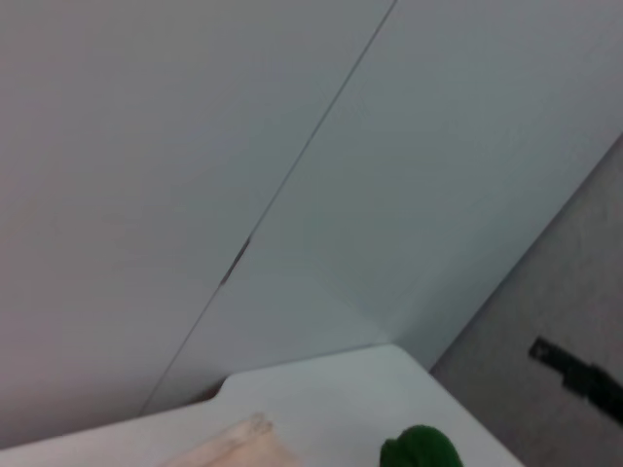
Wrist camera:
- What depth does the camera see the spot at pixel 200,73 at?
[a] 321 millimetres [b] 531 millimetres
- [a] 321 millimetres
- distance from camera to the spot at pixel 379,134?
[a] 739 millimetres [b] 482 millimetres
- [b] 482 millimetres
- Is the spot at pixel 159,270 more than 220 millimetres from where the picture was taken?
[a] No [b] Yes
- [b] Yes
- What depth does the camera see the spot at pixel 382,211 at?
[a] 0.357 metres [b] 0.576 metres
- [b] 0.576 metres
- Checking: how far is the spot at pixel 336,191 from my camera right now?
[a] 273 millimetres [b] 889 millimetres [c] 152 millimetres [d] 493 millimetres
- [d] 493 millimetres
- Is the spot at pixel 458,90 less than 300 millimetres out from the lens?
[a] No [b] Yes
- [a] No
